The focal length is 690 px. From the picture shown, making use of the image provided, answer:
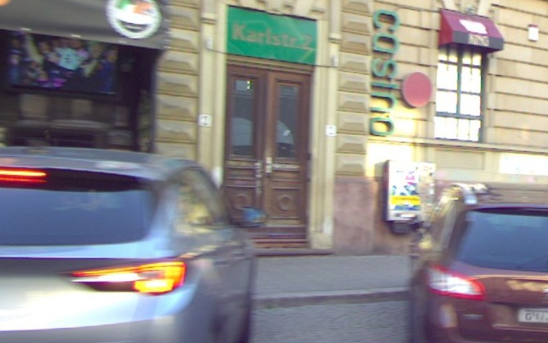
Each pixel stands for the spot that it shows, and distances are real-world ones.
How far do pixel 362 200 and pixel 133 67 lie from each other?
4.14 metres

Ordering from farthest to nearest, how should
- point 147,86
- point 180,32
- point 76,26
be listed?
point 180,32
point 147,86
point 76,26

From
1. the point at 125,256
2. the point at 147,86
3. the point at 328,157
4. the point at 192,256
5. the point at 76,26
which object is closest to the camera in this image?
the point at 125,256

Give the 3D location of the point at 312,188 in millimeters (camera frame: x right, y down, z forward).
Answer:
(671, 278, 11667)

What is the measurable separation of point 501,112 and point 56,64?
25.7 ft

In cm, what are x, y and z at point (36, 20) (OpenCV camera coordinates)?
(-242, -151, 814)

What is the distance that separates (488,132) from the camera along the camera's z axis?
13.0m

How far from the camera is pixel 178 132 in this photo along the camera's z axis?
10.9 m

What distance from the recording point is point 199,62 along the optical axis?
10977 mm

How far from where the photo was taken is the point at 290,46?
11.5m

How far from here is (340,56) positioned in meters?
11.8

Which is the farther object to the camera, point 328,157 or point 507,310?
point 328,157

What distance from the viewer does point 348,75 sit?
11.9m

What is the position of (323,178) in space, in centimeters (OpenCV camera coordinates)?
(84, 10, 1167)

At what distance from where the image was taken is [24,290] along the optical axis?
10.2ft

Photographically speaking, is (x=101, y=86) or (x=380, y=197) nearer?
(x=101, y=86)

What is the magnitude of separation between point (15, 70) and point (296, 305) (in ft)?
15.9

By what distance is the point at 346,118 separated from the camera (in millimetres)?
11750

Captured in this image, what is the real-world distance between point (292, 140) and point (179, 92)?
198cm

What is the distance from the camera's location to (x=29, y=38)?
9.95 metres

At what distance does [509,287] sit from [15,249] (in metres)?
2.65

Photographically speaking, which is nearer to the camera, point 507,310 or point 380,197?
point 507,310

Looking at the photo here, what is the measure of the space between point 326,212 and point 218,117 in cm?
228
